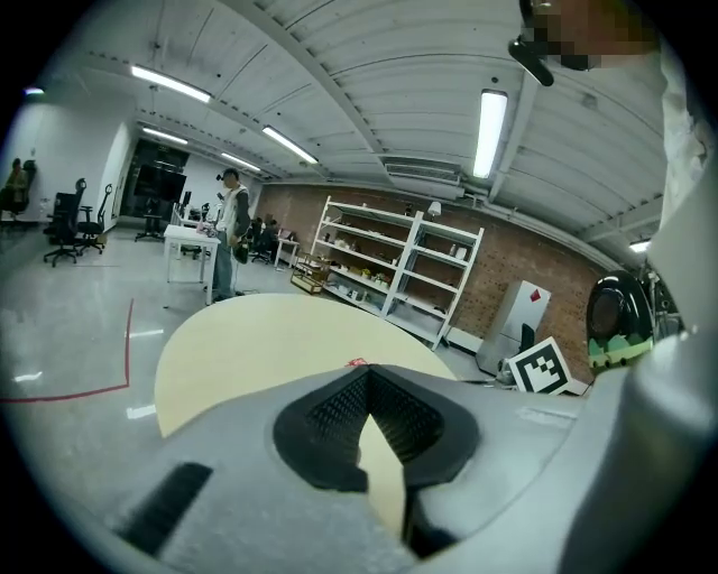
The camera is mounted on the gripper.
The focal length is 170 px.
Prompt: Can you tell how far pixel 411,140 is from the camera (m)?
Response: I'd estimate 2.010 m.

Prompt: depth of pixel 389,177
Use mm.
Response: Estimated at 2849 mm.

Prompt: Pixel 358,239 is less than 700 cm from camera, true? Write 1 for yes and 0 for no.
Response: 1

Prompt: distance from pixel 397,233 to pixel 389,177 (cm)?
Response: Best guess: 112.7 cm.

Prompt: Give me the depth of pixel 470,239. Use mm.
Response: About 2370 mm.

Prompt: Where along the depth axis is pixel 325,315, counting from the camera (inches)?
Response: I'd estimate 31.9 in.

